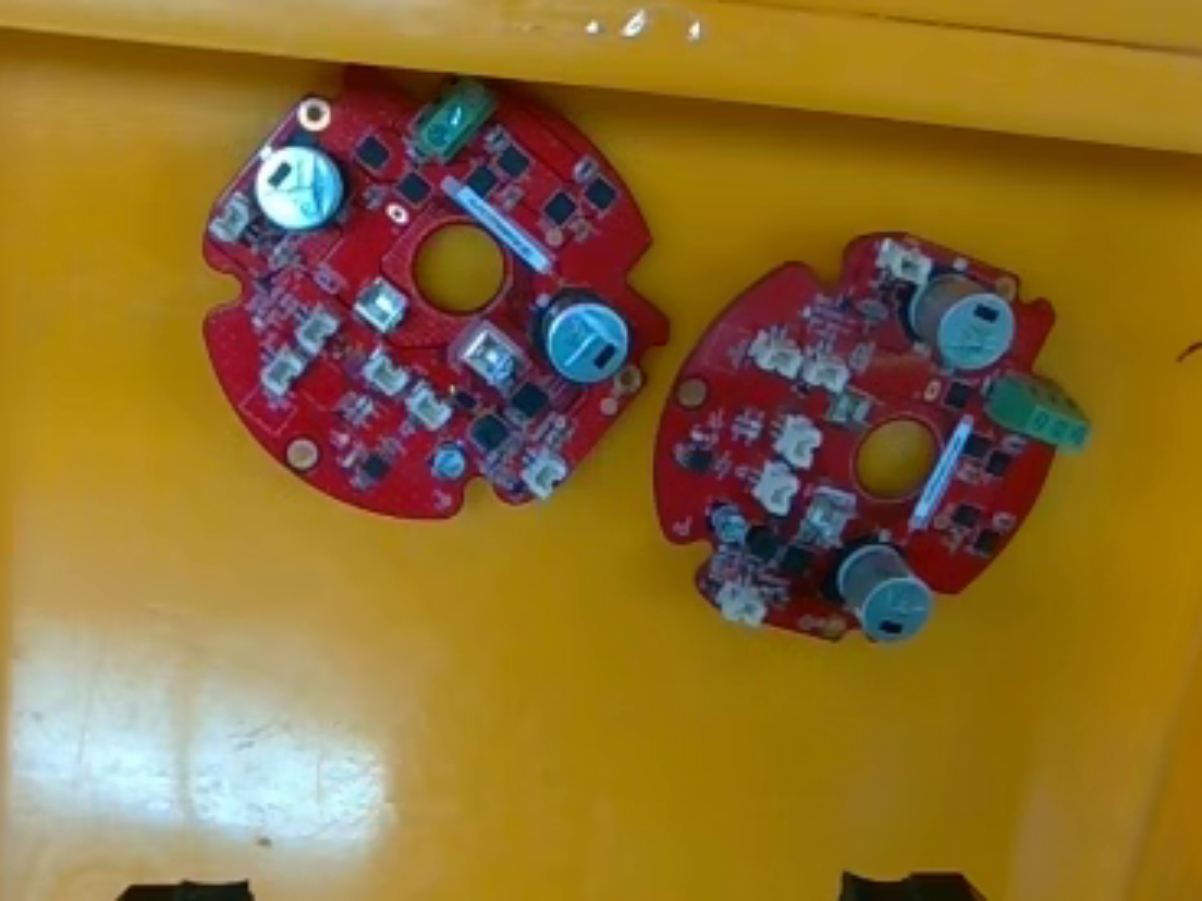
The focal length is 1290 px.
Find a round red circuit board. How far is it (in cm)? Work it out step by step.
Location: (328, 341)
Edge pixels: (260, 152), (595, 439)
Size in the image = √((595 − 260)² + (439 − 152)²) = 441 px
Physical size ≈ 9.0 cm
Depth = focal length × physical size ÷ size in the image = 1290 × 9.0 ÷ 441 = 26.3 cm
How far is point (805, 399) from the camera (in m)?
0.265
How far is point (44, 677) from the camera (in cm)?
29.6
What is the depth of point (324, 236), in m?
0.258
